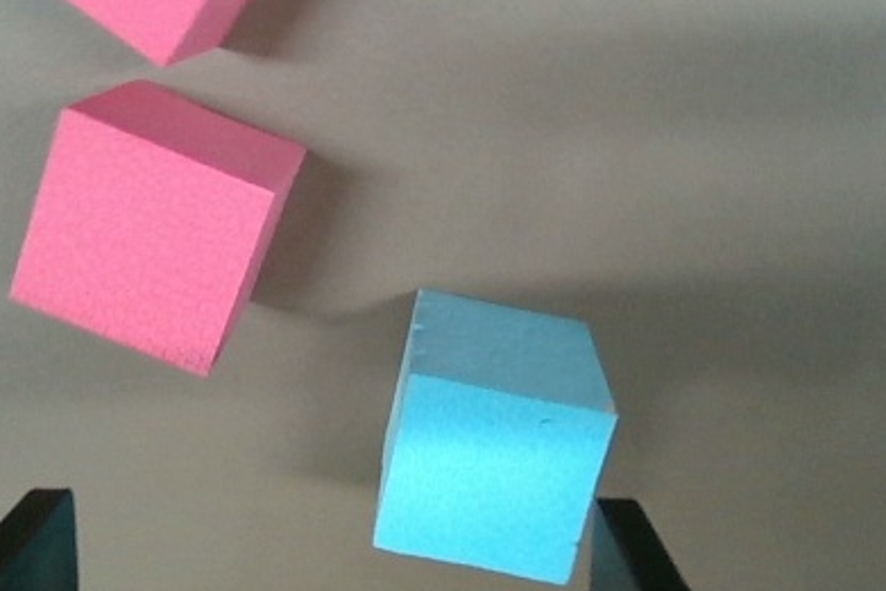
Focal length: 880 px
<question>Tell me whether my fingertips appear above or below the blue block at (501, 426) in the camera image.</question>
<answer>Below.</answer>
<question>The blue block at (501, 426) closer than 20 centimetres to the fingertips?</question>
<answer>Yes.</answer>
